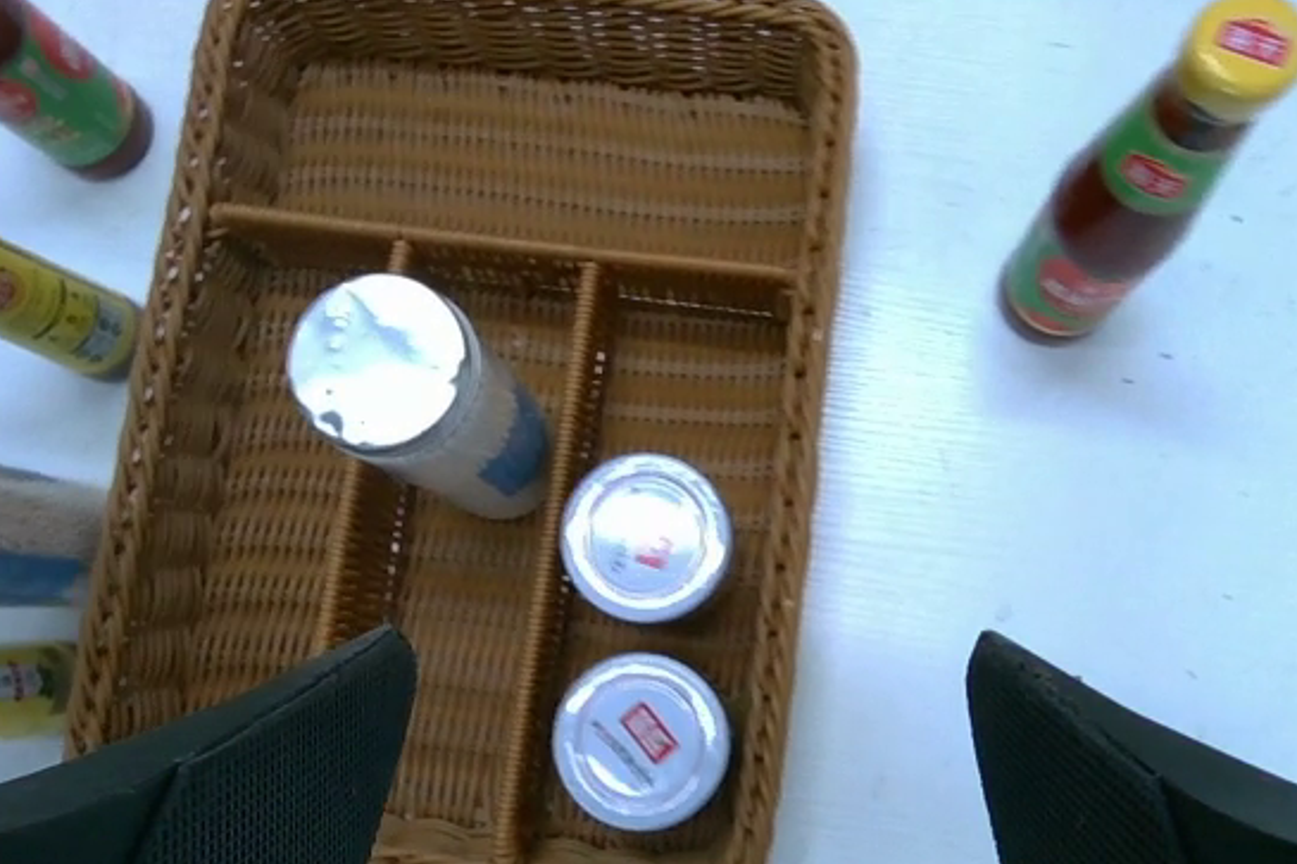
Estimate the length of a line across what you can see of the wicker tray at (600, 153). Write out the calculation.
Physical size: about 29.5 cm
Edges: (133, 375), (814, 472)
Size in the image = sqrt((814 - 133)^2 + (472 - 375)^2) = 688 px
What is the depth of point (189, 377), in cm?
41.2
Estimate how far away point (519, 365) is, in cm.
44.6
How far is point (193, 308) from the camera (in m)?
0.41
